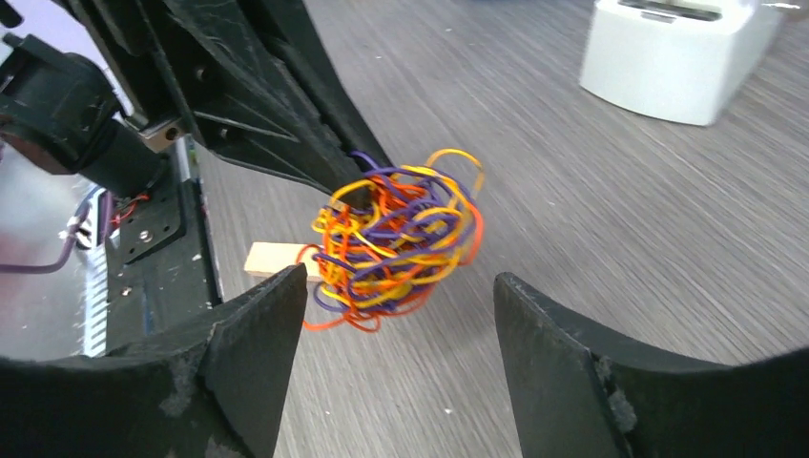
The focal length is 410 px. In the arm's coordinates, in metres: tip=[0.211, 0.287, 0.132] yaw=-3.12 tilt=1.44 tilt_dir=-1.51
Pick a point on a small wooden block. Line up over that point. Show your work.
Small wooden block: pixel (271, 257)
Where the gripper would land: (413, 295)
Error right in the picture ~ -0.141 m
Error up in the picture ~ 0.083 m
Picture right, in the arm's axes = (cos(yaw), sin(yaw)) = (cos(-3.12), sin(-3.12)) = (-1.000, -0.022)
Picture up, in the arm's axes = (-sin(yaw), cos(yaw)) = (0.022, -1.000)
Move = error right * picture right + error up * picture up = -0.141 * (-1.000, -0.022) + 0.083 * (0.022, -1.000) = (0.143, -0.080) m
Goal = tip + move = (0.211, 0.287) + (0.143, -0.080) = (0.354, 0.207) m
Length of the move = sqrt(0.143**2 + (-0.080)**2) = 0.164 m
Lined up to begin with (within 0.02 m)? 0.164 >= 0.02, so no
